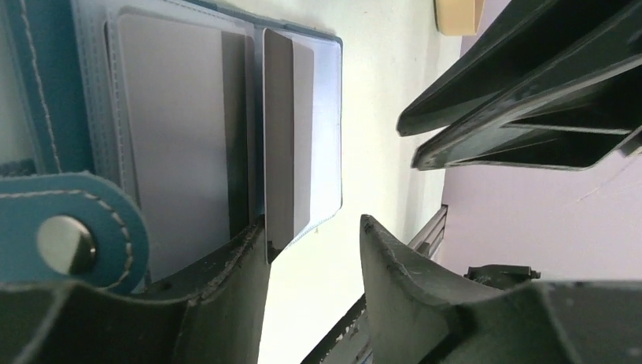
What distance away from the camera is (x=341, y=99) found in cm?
20.2

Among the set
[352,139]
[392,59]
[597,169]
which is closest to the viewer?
[352,139]

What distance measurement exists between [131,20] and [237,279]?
2.79 inches

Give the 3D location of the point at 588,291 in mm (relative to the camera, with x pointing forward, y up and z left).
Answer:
(34, -11, -27)

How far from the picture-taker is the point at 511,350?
3.8 cm

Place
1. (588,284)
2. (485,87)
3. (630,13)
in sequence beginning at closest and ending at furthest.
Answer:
(588,284) → (630,13) → (485,87)

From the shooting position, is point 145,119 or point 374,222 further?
point 374,222

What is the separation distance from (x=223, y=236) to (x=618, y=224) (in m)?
0.73

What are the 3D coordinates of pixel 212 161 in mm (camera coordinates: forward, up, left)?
(110, 7, 36)

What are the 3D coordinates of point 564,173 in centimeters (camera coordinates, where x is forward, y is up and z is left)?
(61.7, 1.5, -44.5)

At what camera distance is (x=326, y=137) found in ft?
0.61

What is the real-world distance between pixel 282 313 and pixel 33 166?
14.2 centimetres

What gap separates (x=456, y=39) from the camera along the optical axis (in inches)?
21.72

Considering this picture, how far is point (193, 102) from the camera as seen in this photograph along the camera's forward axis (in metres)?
0.10

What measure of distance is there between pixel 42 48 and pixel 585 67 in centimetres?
15.4

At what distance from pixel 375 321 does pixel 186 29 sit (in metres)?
0.10

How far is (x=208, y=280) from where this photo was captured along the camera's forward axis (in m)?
0.08

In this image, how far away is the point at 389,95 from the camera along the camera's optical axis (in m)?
0.30

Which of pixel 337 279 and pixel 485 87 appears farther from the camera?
pixel 337 279

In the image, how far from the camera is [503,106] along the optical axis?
0.13 meters

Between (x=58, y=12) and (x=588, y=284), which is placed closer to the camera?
(x=588, y=284)

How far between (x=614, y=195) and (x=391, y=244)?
68.6 cm

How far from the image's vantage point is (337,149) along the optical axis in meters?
0.20
